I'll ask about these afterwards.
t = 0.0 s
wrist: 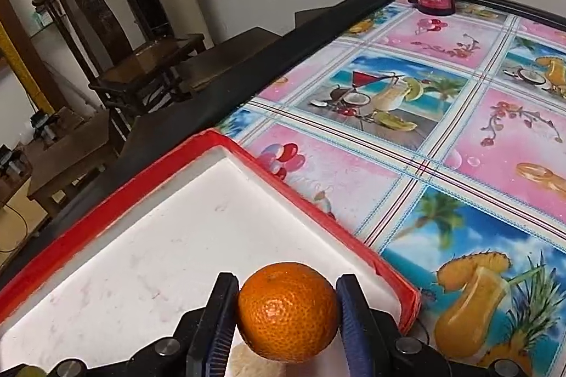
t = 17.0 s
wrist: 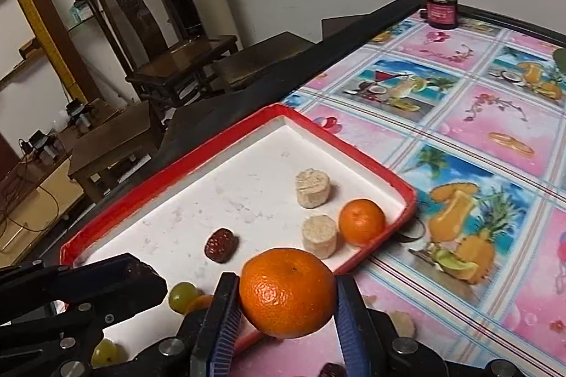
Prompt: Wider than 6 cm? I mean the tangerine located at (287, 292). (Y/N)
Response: N

